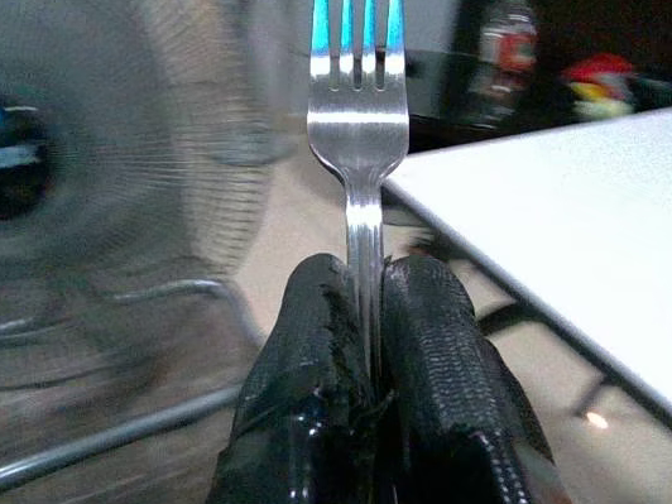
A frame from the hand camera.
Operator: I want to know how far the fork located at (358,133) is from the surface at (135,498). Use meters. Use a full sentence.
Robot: The fork located at (358,133) and the surface at (135,498) sit about 0.519 m from each other.
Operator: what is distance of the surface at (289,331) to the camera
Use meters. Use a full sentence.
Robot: The distance from the camera to the surface at (289,331) is 0.070 m.
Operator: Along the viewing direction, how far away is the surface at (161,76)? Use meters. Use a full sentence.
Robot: Looking through the camera, the surface at (161,76) is about 0.391 m away.
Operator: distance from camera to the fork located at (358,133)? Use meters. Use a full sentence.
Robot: The distance from the camera to the fork located at (358,133) comes out to 0.114 m.
